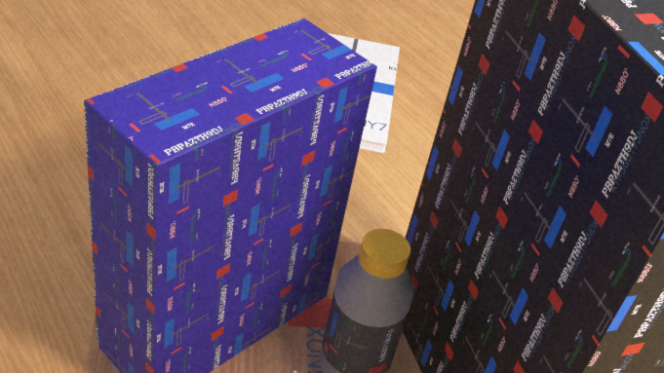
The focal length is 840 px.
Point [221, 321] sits 53.5 centimeters from the camera.
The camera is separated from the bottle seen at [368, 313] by 51.8 centimeters.
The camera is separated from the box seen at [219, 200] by 45.5 centimeters.
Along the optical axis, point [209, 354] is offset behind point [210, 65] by 7.9 centimeters.
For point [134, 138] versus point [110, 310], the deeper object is point [110, 310].
